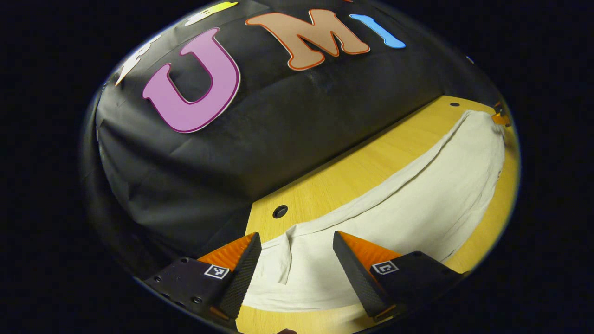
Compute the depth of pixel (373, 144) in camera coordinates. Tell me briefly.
In camera coordinates, pixel (373, 144) has a depth of 428 mm.
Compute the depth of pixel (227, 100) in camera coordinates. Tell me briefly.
In camera coordinates, pixel (227, 100) has a depth of 291 mm.
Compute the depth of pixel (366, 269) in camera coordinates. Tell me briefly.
In camera coordinates, pixel (366, 269) has a depth of 69 mm.
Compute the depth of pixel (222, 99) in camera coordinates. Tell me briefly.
In camera coordinates, pixel (222, 99) has a depth of 287 mm.
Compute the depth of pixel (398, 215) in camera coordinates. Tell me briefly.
In camera coordinates, pixel (398, 215) has a depth of 199 mm.
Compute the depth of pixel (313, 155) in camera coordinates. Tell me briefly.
In camera coordinates, pixel (313, 155) has a depth of 448 mm.
